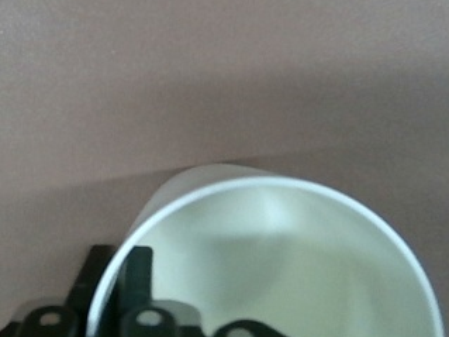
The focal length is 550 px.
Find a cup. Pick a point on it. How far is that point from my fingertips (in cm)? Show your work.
Where the fingertips would meet: pixel (116, 298), depth ≈ 16.4 cm
Cup: pixel (289, 254), depth ≈ 19.3 cm
Forward = object depth − fingertip depth = 19.3 − 16.4 = 2.9 cm
Right of the fingertips ≈ 5.9 cm
Down from the fingertips ≈ -0.5 cm
Straight-line distance = √(forward² + right² + down²) = √(2.9² + 5.9² + (-0.5)²) = 6.6 cm
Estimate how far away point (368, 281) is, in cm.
16.2
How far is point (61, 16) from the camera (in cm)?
19.5
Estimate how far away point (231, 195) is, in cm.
19.7
